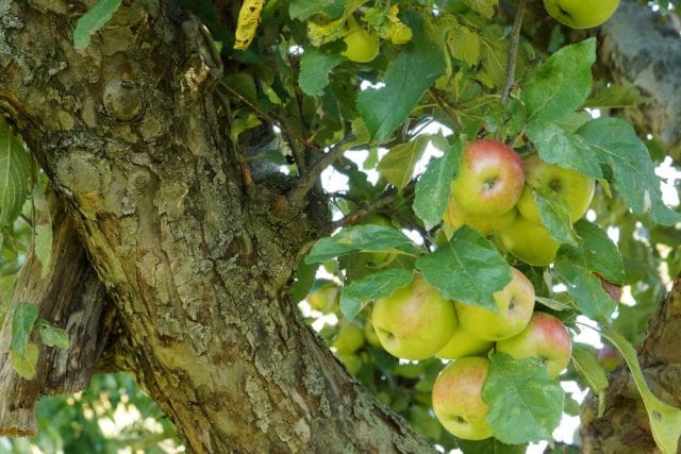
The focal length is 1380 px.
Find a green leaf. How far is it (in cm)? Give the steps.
Location: (403, 81)
Opposite edges: (370, 134), (432, 30)
Apparent size = sqrt((432 - 370)^2 + (134 - 30)^2) = 121 px
Actual size: about 10.5 cm
Depth = focal length * actual size / apparent size = 1380 * 10.5 / 121 = 119.8 cm
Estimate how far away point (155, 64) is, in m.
1.25
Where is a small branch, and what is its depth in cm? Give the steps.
Location: (317, 171)
Opposite edges: (288, 203), (350, 134)
Apparent size = sqrt((350 - 288)^2 + (203 - 134)^2) = 93 px
Actual size: about 9.5 cm
Depth = focal length * actual size / apparent size = 1380 * 9.5 / 93 = 141.0 cm
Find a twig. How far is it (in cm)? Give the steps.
Location: (271, 118)
Opposite edges: (219, 83), (320, 152)
Apparent size = sqrt((320 - 219)^2 + (152 - 83)^2) = 122 px
Actual size: about 12.9 cm
Depth = focal length * actual size / apparent size = 1380 * 12.9 / 122 = 145.9 cm
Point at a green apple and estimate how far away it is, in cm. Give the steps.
Location: (414, 320)
Opposite edges: (376, 331), (453, 309)
Apparent size = sqrt((453 - 376)^2 + (331 - 309)^2) = 80 px
Actual size: about 6.6 cm
Depth = focal length * actual size / apparent size = 1380 * 6.6 / 80 = 113.8 cm
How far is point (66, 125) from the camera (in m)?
1.22
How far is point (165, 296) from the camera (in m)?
1.25
